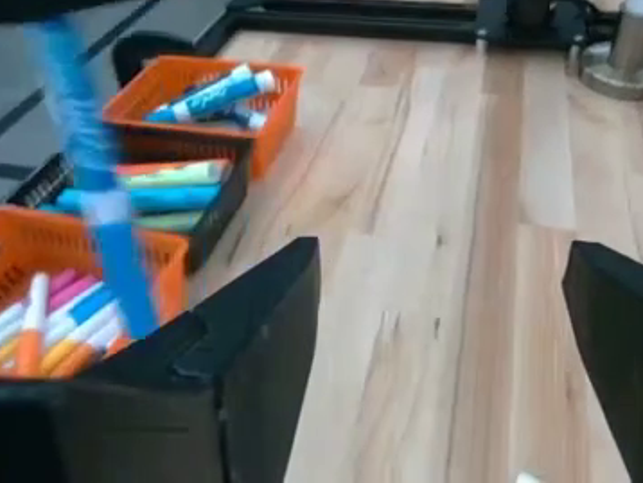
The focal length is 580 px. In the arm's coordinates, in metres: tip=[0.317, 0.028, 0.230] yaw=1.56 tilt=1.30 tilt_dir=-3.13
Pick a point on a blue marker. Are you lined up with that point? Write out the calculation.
Blue marker: pixel (88, 142)
Where the gripper would land if lowered vertically: below the picture
Error right in the picture ≈ -0.077 m
Error up in the picture ≈ 0.030 m
Picture right, in the arm's axes = (cos(yaw), sin(yaw)) = (cos(1.56), sin(1.56)) = (0.011, 1.000)
Picture up, in the arm's axes = (-sin(yaw), cos(yaw)) = (-1.000, 0.011)
Move = error right × picture right + error up × picture up = -0.077 × (0.011, 1.000) + 0.030 × (-1.000, 0.011) = (-0.031, -0.077) m
New position = tip + move = (0.317, 0.028) + (-0.031, -0.077) = (0.286, -0.049) m
Distance to move = √((-0.031)² + (-0.077)²) = 0.083 m
Lined up (within 0.02 m)? 0.083 ≥ 0.02, so no
